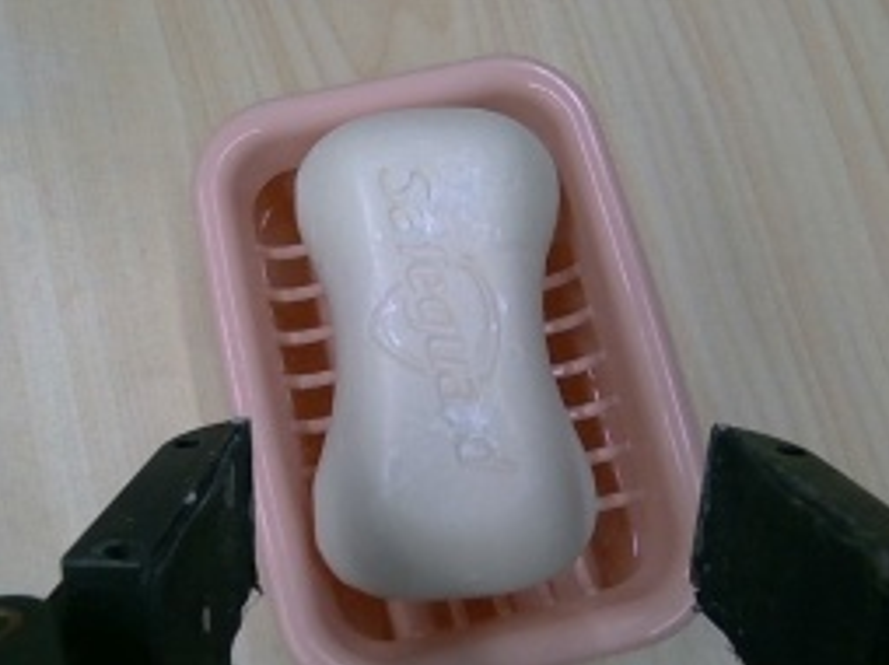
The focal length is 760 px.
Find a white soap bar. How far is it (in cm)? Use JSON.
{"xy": [449, 477], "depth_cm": 12.7}
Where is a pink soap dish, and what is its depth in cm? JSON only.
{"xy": [390, 652], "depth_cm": 13.9}
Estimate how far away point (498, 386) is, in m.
0.13
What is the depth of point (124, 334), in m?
0.18
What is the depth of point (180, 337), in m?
0.18
